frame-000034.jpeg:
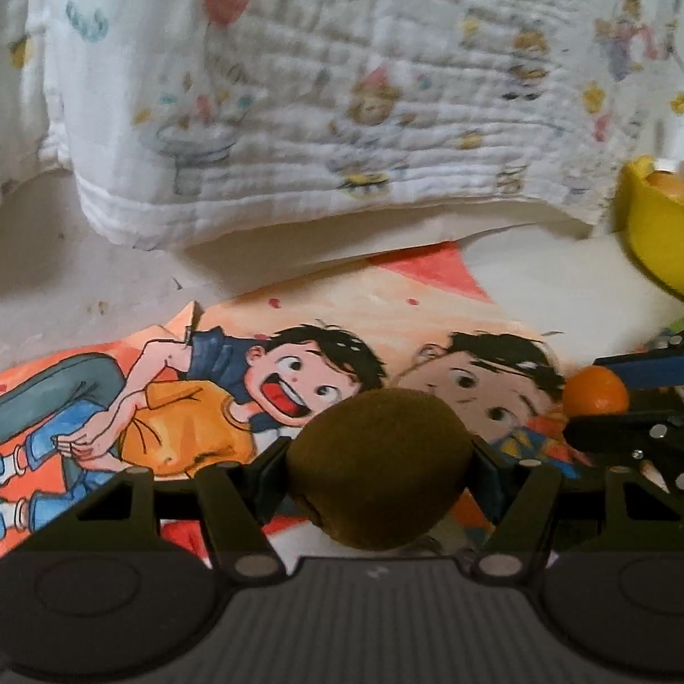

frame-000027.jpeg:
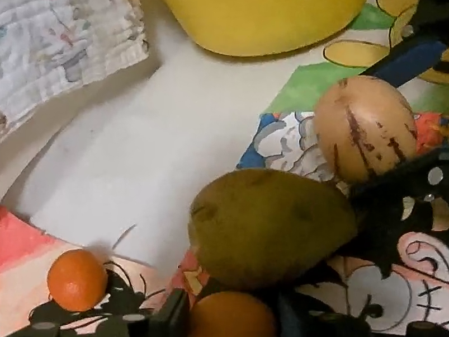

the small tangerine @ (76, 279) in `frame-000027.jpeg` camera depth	0.20 metres
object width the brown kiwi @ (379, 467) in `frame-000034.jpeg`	0.06 metres
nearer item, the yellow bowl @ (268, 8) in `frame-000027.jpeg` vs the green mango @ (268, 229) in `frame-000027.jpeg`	the green mango
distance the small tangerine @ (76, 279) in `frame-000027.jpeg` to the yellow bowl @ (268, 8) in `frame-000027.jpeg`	0.22 metres
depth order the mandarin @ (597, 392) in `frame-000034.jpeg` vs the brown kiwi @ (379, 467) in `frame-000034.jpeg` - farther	the mandarin
